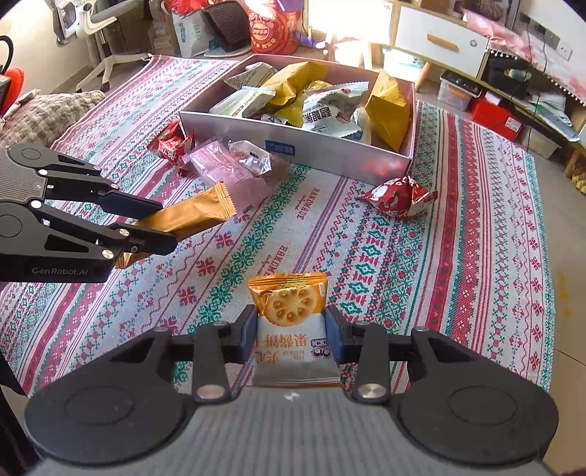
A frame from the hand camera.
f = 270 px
shallower of the box near (293,147) and the surface at (296,53) - The box near (293,147)
estimated depth of the biscuit pack near (289,311) - 140 mm
the box near (293,147) to the biscuit pack near (289,311) dist - 173 mm
lens-to-surface at (481,395) distance - 45 mm
the surface at (266,368) camera distance - 123 mm
distance from camera to the surface at (197,23) - 1043 mm
Euclidean distance the surface at (296,53) to the surface at (481,395) - 1484 mm
